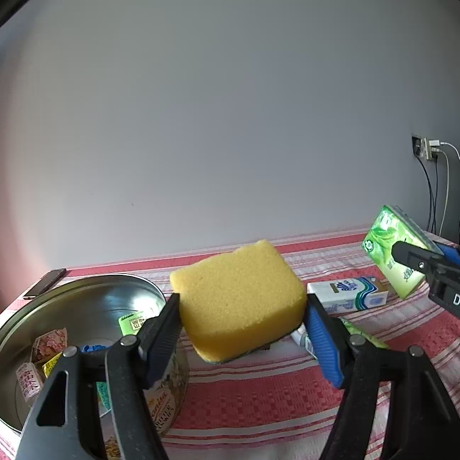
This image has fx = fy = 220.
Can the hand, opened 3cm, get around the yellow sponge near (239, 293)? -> no
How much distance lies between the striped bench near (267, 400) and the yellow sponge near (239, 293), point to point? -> roughly 11.9cm
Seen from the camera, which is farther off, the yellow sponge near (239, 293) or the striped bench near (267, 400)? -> the striped bench
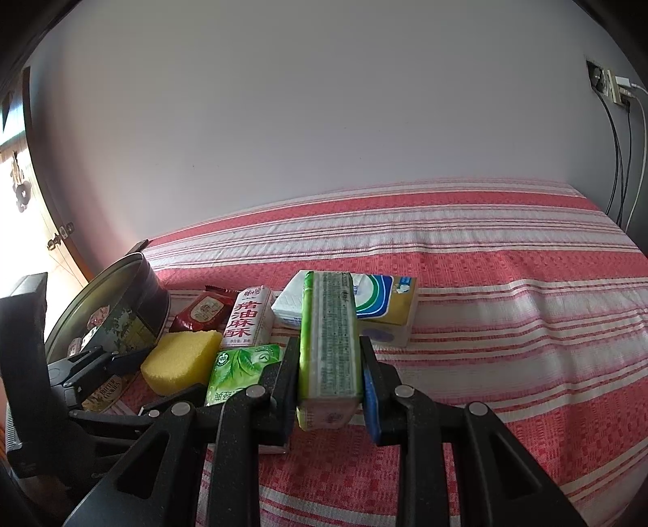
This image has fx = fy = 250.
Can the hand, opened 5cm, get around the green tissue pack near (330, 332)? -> yes
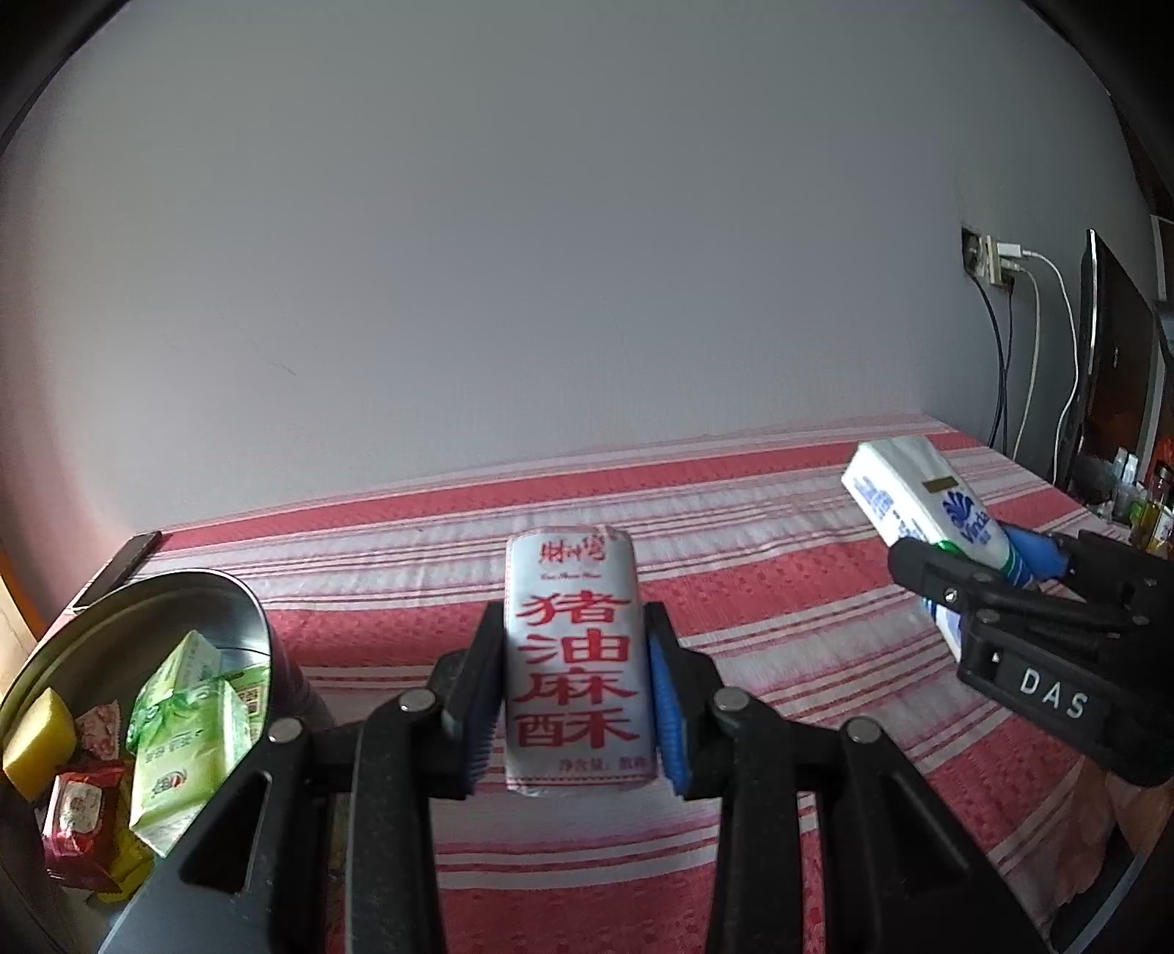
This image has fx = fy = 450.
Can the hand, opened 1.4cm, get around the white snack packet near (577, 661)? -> no
